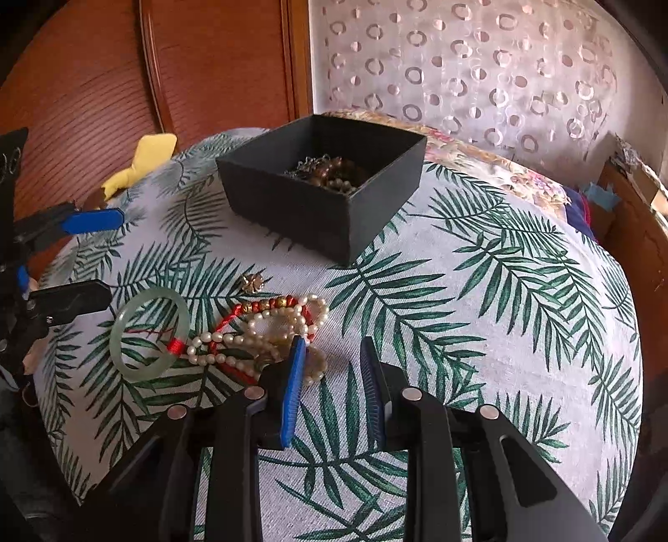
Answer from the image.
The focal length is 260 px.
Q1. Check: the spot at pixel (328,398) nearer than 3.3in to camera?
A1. No

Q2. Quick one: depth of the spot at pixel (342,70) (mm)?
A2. 1587mm or so.

